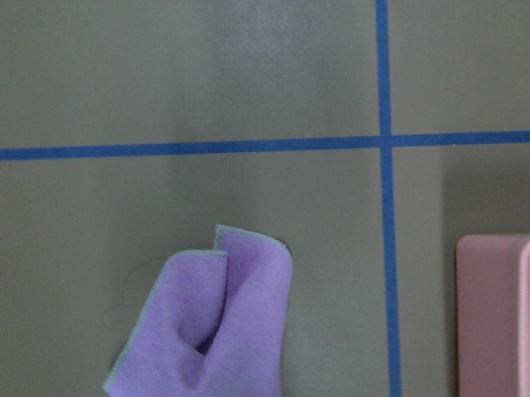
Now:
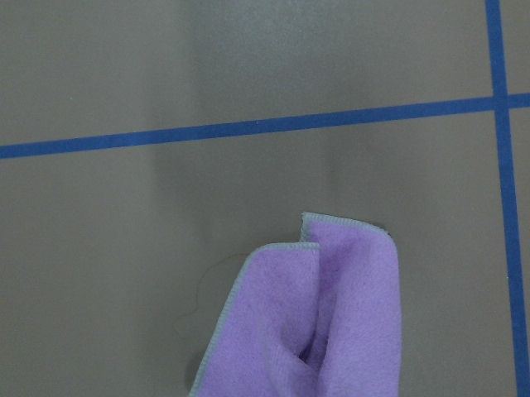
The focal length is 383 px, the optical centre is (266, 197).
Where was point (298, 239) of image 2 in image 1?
[211, 247]
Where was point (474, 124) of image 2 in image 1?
[364, 158]
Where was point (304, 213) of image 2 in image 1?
[217, 225]
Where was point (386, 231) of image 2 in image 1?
[284, 245]
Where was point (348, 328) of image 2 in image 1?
[233, 323]
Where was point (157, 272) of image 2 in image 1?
[89, 270]
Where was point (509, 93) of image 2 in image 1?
[393, 133]
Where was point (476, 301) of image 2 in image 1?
[358, 307]
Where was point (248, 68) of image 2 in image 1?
[177, 98]
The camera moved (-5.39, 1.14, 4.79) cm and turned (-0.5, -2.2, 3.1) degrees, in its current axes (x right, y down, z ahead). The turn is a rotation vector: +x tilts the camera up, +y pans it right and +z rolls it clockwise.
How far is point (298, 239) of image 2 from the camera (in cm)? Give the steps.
Match in image 1: (211, 247)
Lens distortion: small
Corrected for the turn = (211, 247) rotated by (0.5, 2.2, -3.1) degrees = (229, 246)
Parallax in x = 229 − 298 = -69 px
Pixels from centre = 229 − 266 = -37 px
Depth = (focal length × move right − pixels from centre × move ahead) / parallax = (383 × (-5.39) − (-37) × 4.79) / (-69) = (-2064.37 − (-177.23)) / (-69) = -1887.14 / (-69) = 27.3 cm
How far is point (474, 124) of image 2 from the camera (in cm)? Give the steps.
Match in image 1: (364, 158)
Lens distortion: small
Corrected for the turn = (364, 158) rotated by (0.5, 2.2, -3.1) degrees = (378, 148)
Parallax in x = 378 − 474 = -96 px
Pixels from centre = 378 − 266 = 112 px
Depth = (focal length × move right − pixels from centre × move ahead) / parallax = (383 × (-5.39) − 112 × 4.79) / (-96) = (-2064.37 − 536.48) / (-96) = -2600.85 / (-96) = 27.1 cm
